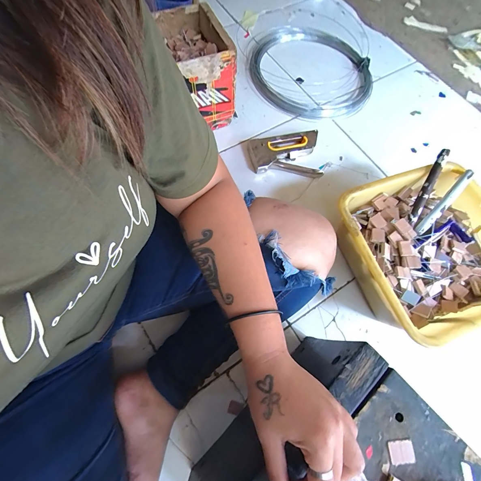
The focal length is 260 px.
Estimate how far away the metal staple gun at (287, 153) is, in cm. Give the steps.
Edges: (246, 151), (316, 141)
Actual size ≈ 16.6 cm
Size in pixels = √((316 - 246)² + (151 - 141)²) = 71 px
Depth = focal length × actual size / size in pixels = 260 × 16.6 / 71 = 60.8 cm
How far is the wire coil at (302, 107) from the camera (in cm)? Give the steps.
Edges: (249, 75), (371, 75)
Actual size ≈ 33.7 cm
Size in pixels = 371 - 249 = 122 px
Depth = focal length × actual size / size in pixels = 260 × 33.7 / 122 = 71.8 cm
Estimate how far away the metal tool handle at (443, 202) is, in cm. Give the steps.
Edges: (472, 171), (416, 234)
Actual size ≈ 15.2 cm
Size in pixels = √((472 - 416)² + (234 - 171)²) = 84 px
Depth = focal length × actual size / size in pixels = 260 × 15.2 / 84 = 47.0 cm
